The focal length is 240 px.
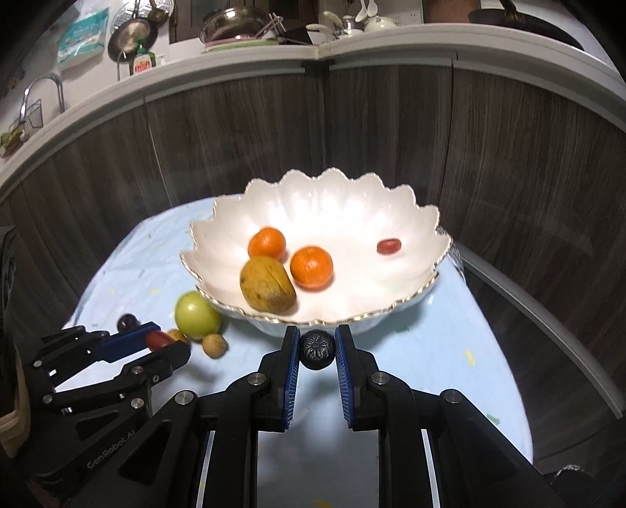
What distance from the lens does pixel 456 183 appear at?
34.3 cm

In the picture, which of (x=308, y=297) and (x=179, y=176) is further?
(x=179, y=176)

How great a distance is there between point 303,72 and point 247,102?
17.0 cm

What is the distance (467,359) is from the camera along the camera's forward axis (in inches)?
6.92

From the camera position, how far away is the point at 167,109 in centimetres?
36.7

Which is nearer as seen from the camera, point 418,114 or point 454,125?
point 454,125

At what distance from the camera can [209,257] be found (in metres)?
0.254

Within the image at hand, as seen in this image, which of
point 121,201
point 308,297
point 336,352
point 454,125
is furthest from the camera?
point 121,201

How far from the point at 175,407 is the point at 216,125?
58.2 centimetres

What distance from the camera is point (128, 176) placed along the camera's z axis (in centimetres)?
39.9

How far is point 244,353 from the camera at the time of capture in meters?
0.206

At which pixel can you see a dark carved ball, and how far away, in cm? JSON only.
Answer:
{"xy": [317, 349], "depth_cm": 11.1}

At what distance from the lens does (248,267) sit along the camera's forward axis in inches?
9.20

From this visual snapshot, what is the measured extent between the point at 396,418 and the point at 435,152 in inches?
16.87

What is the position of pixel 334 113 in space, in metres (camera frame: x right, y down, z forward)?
(0.048, -0.403, 0.534)

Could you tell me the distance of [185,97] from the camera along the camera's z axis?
0.373 meters

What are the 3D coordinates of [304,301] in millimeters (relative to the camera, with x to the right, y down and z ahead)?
(-12, 34, 243)

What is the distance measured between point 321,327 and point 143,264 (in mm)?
326
